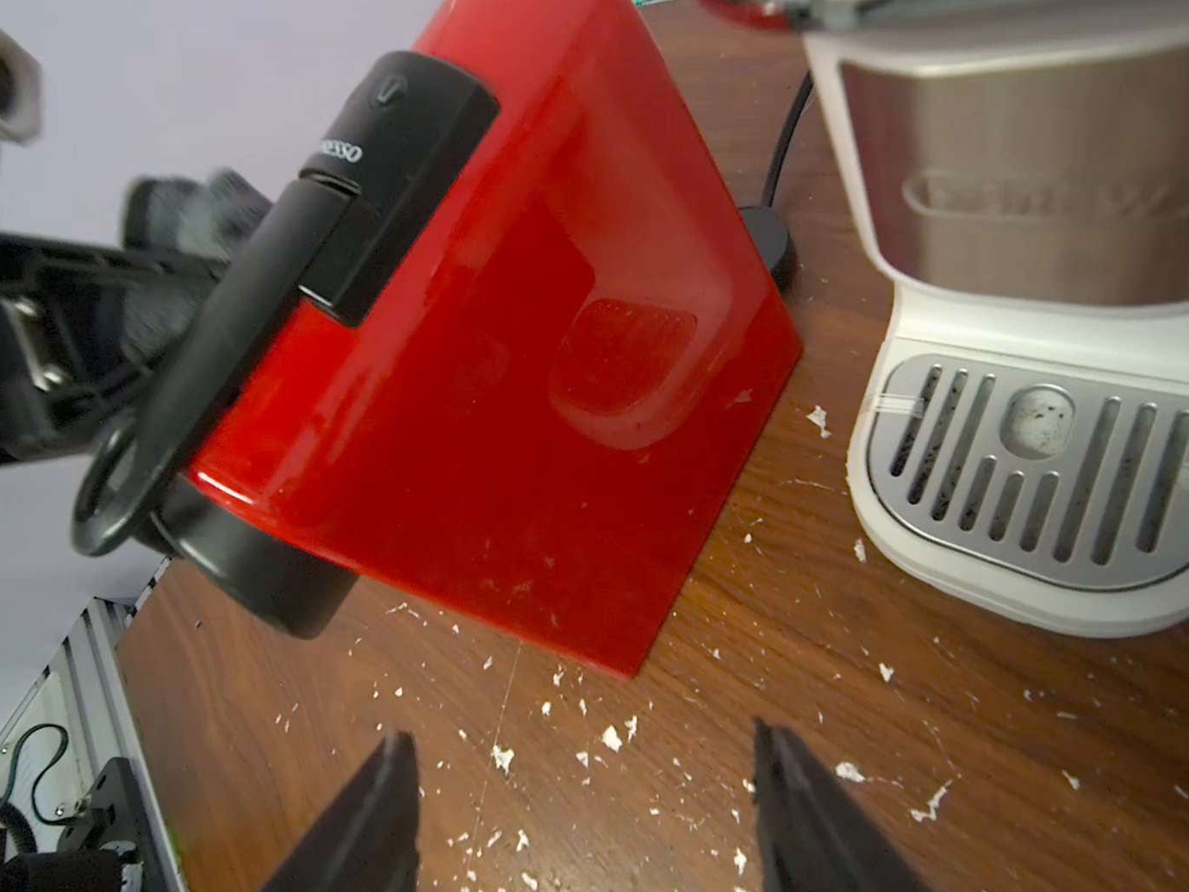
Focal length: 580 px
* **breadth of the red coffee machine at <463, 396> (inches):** 8.3
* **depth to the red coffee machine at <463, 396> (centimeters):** 17.2
